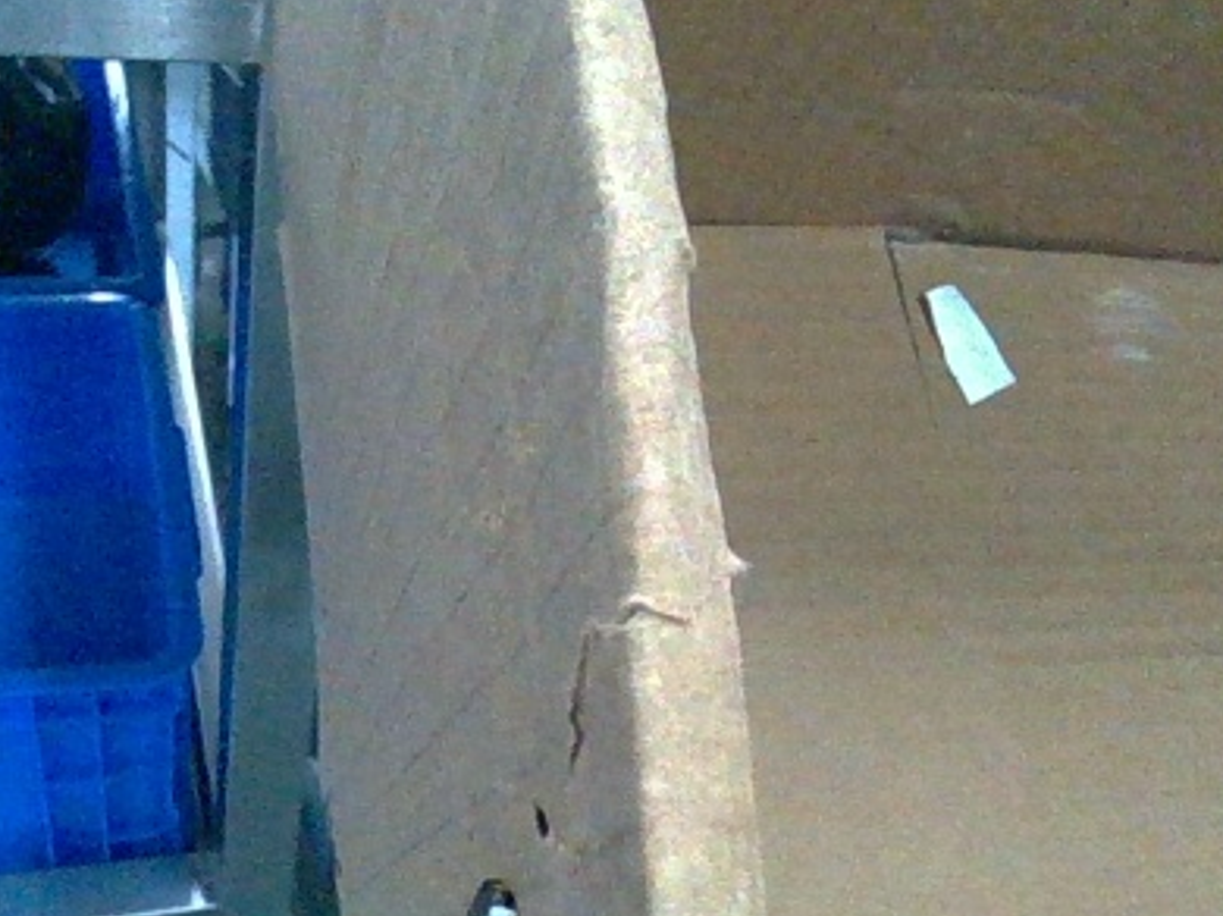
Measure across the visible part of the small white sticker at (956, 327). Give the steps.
Actual size ≈ 3.1 cm
Edges: (934, 287), (993, 394)
Size in the image = sqrt((993 - 934)^2 + (394 - 287)^2) = 122 px
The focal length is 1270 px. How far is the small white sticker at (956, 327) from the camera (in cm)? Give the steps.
Depth = focal length * actual size / size in the image = 1270 * 3.1 / 122 = 32.3 cm
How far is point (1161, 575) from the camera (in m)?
0.317
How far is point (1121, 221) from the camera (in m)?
0.330
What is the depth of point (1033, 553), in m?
0.309
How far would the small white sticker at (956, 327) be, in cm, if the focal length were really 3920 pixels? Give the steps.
Depth = focal length * actual size / size in the image = 3920 * 3.1 / 122 = 99.6 cm
